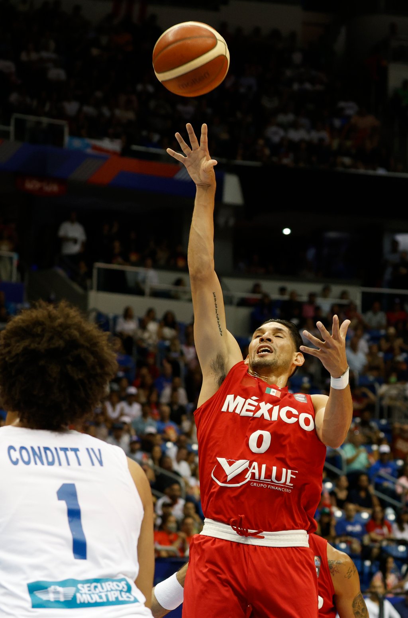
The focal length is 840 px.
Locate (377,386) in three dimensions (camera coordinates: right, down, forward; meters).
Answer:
(3.52, 1.57, 17.02)

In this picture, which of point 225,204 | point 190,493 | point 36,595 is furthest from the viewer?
point 225,204

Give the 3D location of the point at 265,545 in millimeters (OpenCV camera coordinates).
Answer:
(311, 1187, 4215)

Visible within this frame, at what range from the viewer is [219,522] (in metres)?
4.31

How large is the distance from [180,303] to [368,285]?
6860 mm

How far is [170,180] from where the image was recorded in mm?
20656

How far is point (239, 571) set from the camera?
4172mm

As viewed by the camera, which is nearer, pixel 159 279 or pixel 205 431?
pixel 205 431

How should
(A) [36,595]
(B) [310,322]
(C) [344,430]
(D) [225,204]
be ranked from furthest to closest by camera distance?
(D) [225,204] → (B) [310,322] → (C) [344,430] → (A) [36,595]

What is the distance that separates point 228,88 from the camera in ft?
75.3

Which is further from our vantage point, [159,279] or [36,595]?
[159,279]

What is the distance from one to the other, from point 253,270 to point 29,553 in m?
20.3

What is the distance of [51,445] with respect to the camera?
2.71m

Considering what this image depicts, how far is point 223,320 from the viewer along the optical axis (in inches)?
187

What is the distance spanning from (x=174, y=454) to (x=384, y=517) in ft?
10.8

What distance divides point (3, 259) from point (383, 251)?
461 inches

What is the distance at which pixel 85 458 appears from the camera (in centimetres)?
274

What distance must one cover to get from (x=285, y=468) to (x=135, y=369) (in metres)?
11.6

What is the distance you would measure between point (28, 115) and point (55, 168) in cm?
136

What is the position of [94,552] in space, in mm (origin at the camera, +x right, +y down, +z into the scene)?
(-335, 743, 2562)

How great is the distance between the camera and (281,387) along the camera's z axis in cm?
475

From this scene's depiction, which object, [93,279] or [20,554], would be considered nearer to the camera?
[20,554]

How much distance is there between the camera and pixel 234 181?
21.3m
